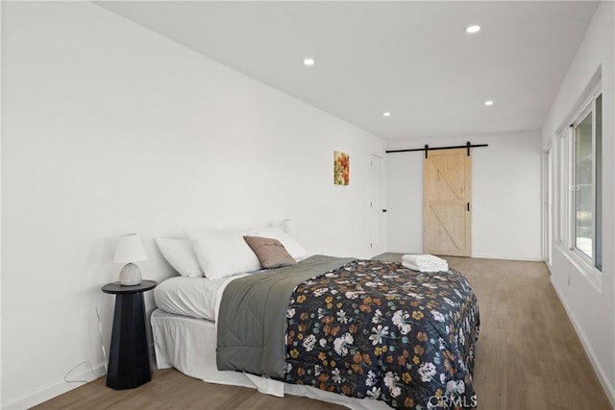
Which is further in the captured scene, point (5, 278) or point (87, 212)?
point (87, 212)

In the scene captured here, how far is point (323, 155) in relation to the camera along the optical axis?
6.09m

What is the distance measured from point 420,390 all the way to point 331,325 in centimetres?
61

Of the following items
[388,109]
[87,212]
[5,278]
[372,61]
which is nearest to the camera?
[5,278]

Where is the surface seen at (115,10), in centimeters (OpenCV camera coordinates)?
(-137, -139, 293)

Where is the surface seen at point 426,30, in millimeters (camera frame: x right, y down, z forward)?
(933, -1374, 3221)

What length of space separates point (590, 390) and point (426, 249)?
6.15 m

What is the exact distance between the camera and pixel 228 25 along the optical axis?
3156 mm

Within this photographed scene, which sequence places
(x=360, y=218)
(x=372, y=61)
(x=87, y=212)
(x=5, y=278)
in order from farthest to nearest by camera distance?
(x=360, y=218) → (x=372, y=61) → (x=87, y=212) → (x=5, y=278)

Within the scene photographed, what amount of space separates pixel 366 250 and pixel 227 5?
5.60 m

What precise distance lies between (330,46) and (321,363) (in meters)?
2.58

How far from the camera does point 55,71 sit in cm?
262

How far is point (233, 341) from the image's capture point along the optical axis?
2.72 m

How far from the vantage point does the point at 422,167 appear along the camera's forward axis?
8.77 m

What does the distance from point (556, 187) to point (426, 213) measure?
342 cm

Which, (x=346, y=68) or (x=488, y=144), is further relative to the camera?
(x=488, y=144)

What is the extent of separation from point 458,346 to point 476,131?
6.41 meters

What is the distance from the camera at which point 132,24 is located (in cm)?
312

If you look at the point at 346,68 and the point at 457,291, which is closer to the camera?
the point at 457,291

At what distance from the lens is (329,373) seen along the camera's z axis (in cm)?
241

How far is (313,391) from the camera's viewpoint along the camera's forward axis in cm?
257

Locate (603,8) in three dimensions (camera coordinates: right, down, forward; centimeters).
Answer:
(192, -128, 265)

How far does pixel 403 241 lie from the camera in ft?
29.5
